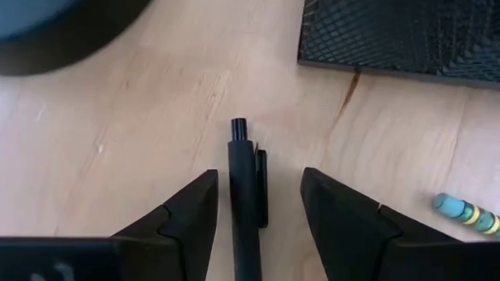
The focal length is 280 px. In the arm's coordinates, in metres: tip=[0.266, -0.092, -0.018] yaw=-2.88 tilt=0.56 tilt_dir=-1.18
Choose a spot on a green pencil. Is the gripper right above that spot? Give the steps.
Green pencil: at (467, 216)
Where the gripper would land: (254, 183)
Gap right in the image ≈ 0.072 m
Gap up in the image ≈ -0.012 m
Image right, in the arm's axes = (cos(yaw), sin(yaw)) = (cos(-2.88), sin(-2.88)) = (-0.966, -0.259)
Image up, in the arm's axes = (-sin(yaw), cos(yaw)) = (0.259, -0.966)
Move = gap right * image right + gap up * image up = 0.072 * (-0.966, -0.259) + (-0.012) * (0.259, -0.966) = (-0.073, -0.007) m
New position = tip + move = (0.266, -0.092) + (-0.073, -0.007) = (0.193, -0.099) m
Distance to move = sqrt((-0.073)^2 + (-0.007)^2) = 0.073 m
Lined up (within 0.02 m)? 0.073 >= 0.02, so no
